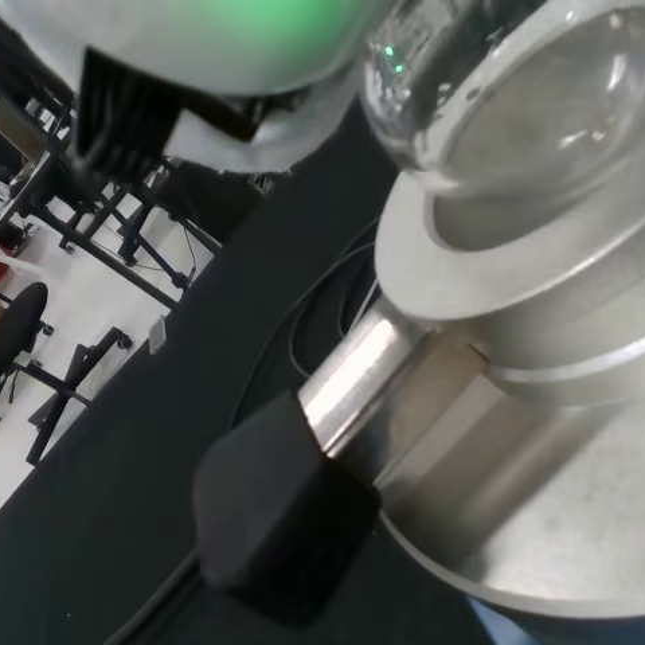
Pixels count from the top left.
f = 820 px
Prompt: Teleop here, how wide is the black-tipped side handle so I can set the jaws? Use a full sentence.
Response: The black-tipped side handle is approximately 3.0 cm in width.

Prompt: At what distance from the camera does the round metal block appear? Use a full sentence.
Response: Along the camera's viewing axis, the round metal block is 11.9 cm out.

